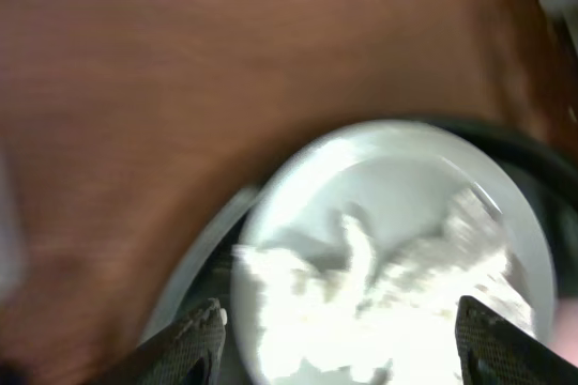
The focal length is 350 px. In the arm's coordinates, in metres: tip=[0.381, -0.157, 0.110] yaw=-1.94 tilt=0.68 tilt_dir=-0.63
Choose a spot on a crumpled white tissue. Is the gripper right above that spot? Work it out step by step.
Crumpled white tissue: at (375, 304)
Going straight down, the gripper lands at: (302, 288)
Offset right in the picture ≈ 0.043 m
Offset up in the picture ≈ -0.009 m
Picture right, in the arm's axes = (cos(yaw), sin(yaw)) = (cos(-1.94), sin(-1.94)) = (-0.361, -0.933)
Picture up, in the arm's axes = (-sin(yaw), cos(yaw)) = (0.933, -0.361)
Move = offset right * picture right + offset up * picture up = 0.043 * (-0.361, -0.933) + (-0.009) * (0.933, -0.361) = (-0.024, -0.037) m
Target = tip + move = (0.381, -0.157) + (-0.024, -0.037) = (0.357, -0.194) m
Distance to move = sqrt((-0.024)^2 + (-0.037)^2) = 0.044 m
Lined up (within 0.02 m)? 0.044 >= 0.02, so no
